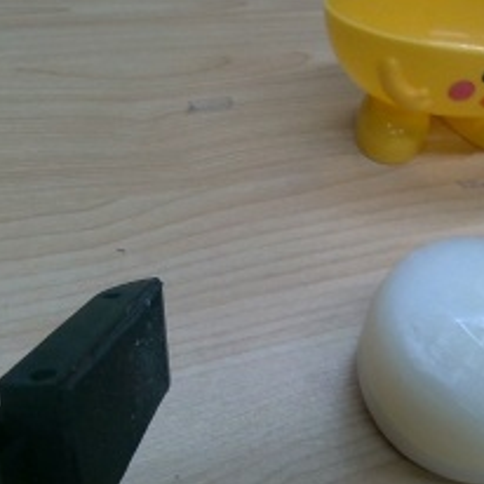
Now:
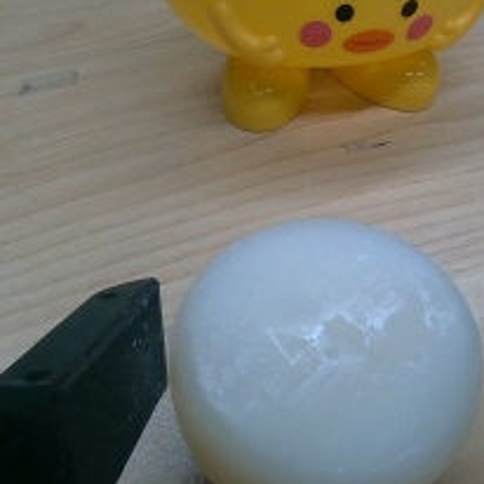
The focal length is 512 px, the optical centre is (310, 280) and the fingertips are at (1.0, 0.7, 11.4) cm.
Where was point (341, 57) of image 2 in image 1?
[473, 110]
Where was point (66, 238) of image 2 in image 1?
[241, 235]
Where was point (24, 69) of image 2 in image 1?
[189, 92]
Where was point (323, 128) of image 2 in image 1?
[441, 166]
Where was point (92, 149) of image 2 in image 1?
[253, 164]
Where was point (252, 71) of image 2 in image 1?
[390, 113]
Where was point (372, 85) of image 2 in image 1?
[481, 134]
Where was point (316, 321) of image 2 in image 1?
out of view
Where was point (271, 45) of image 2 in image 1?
[423, 96]
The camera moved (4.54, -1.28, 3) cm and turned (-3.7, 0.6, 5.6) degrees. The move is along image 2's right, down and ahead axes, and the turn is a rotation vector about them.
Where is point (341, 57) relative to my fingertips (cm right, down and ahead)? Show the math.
Same point in image 1: (473, 110)
Lens distortion: small
With the camera's turn undone = (473, 110) rotated by (3.7, -0.6, -5.6) degrees = (452, 58)
Parallax in x = 452 - 341 = 111 px
Pixels from centre = 452 - 310 = 142 px
Depth = (focal length · move right - pixels from centre · move ahead) / parallax = (512 · 4.54 - 142 · 3) / 111 = (2324.48 - 426) / 111 = 1898.48 / 111 = 17.1 cm
Right of the camera = (x - centre x) · depth / focal length = (341 - 310) · 17.1 / 512 = 1.0 cm
Down from the camera = (y - centre y) · depth / focal length = (57 - 280) · 17.1 / 512 = -7.4 cm
Offset = (right, down, depth) - fingertips = (1.0, -7.4, 17.1) - (1.0, 0.7, 11.4) = (0.0, -8.1, 5.7) cm
Between the fingers? no
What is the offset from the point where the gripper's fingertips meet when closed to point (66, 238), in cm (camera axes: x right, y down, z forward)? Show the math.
Same point in image 1: (241, 235)
Lens distortion: small
With the camera's turn undone = (241, 235) rotated by (3.7, -0.6, -5.6) degrees = (229, 209)
Parallax in x = 229 - 66 = 163 px
Pixels from centre = 229 - 310 = -81 px
Depth = (focal length · move right - pixels from centre · move ahead) / parallax = (512 · 4.54 - (-81) · 3) / 163 = (2324.48 - (-243)) / 163 = 2567.48 / 163 = 15.8 cm
Right of the camera = (x - centre x) · depth / focal length = (66 - 310) · 15.8 / 512 = -7.5 cm
Down from the camera = (y - centre y) · depth / focal length = (238 - 280) · 15.8 / 512 = -1.3 cm
Offset = (right, down, depth) - fingertips = (-7.5, -1.3, 15.8) - (1.0, 0.7, 11.4) = (-8.5, -2.0, 4.4) cm
Between the fingers? no
